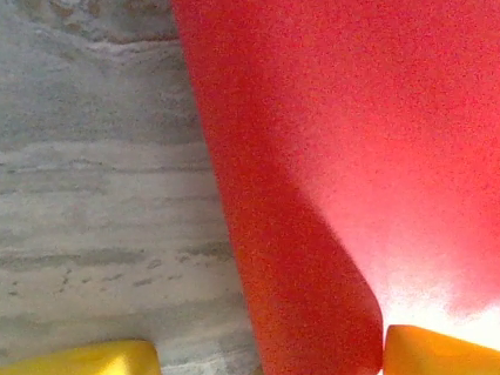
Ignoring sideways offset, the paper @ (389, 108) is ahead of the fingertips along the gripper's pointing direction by 0.011 metres.
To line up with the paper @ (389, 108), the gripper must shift right.
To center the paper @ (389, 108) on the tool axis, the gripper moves 0.023 metres to the right and 0.048 metres up.
